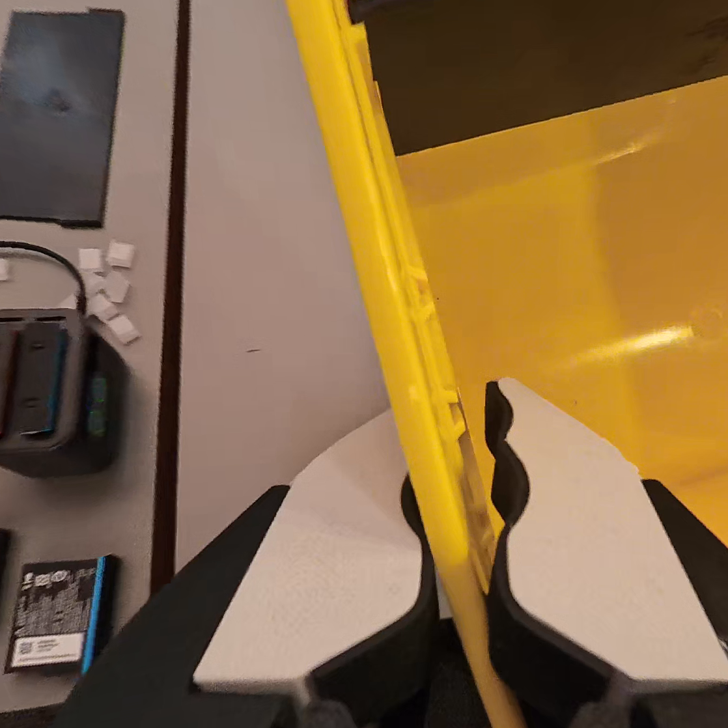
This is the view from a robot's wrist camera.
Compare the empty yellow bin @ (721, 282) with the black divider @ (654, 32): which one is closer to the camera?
black divider
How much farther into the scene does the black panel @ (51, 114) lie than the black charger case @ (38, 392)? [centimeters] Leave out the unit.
15.3
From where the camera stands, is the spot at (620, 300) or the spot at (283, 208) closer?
spot at (620, 300)
